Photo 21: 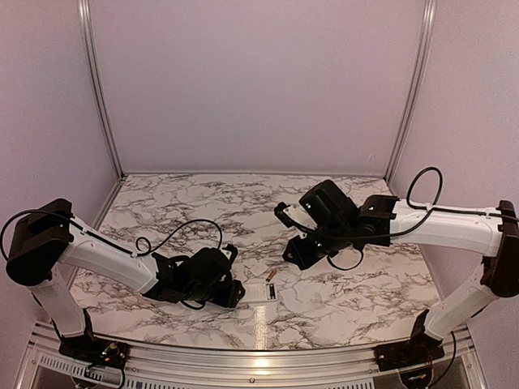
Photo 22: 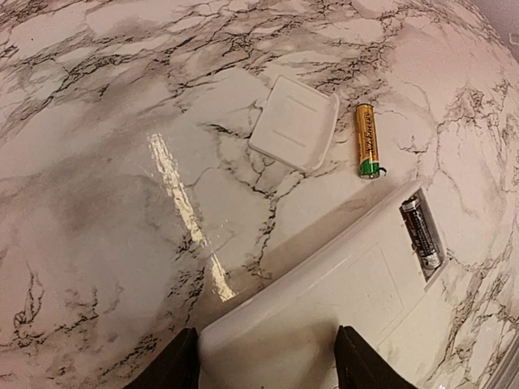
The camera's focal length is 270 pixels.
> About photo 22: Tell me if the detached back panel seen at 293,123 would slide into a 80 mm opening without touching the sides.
Yes
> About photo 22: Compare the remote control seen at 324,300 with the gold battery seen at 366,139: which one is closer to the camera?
remote control
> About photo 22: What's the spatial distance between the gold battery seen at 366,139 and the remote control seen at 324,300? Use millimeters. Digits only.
86
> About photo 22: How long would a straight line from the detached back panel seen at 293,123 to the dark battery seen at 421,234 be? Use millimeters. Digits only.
87
